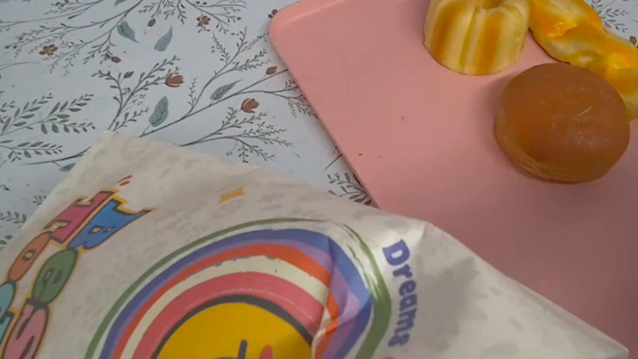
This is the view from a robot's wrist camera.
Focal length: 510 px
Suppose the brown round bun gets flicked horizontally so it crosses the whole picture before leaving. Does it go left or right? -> Left.
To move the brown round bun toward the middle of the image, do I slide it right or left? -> Left.
